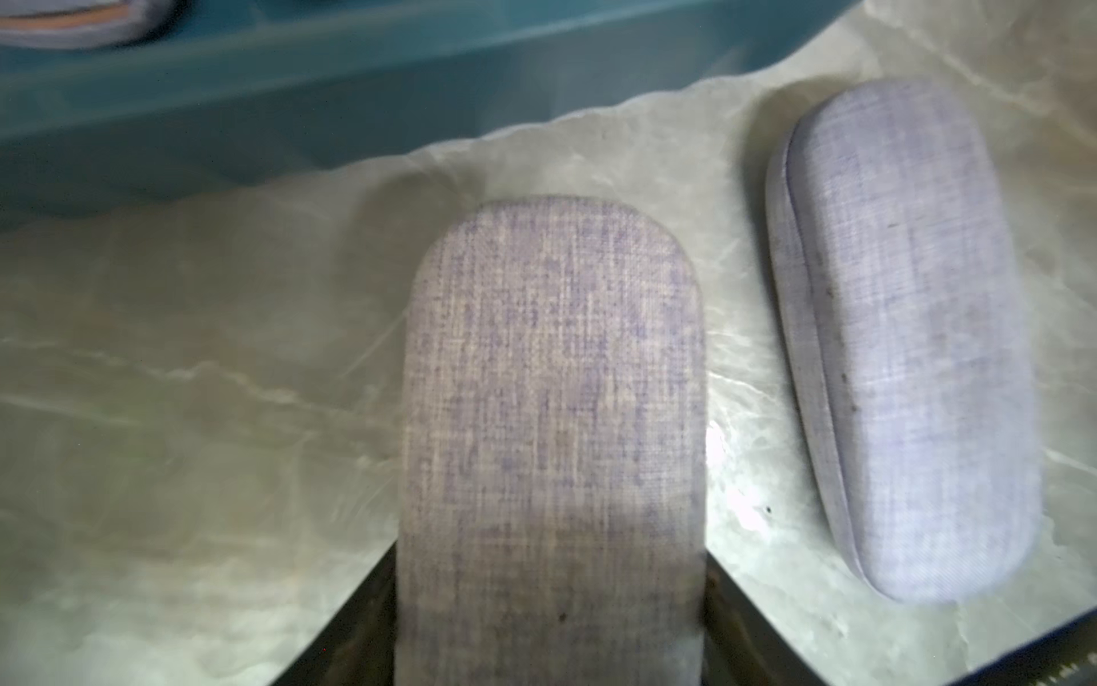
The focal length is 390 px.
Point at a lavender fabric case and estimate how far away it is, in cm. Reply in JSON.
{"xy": [889, 232], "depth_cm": 11.0}
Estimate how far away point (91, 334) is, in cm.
11.9
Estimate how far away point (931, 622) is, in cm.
15.5
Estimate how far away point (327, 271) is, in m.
0.127
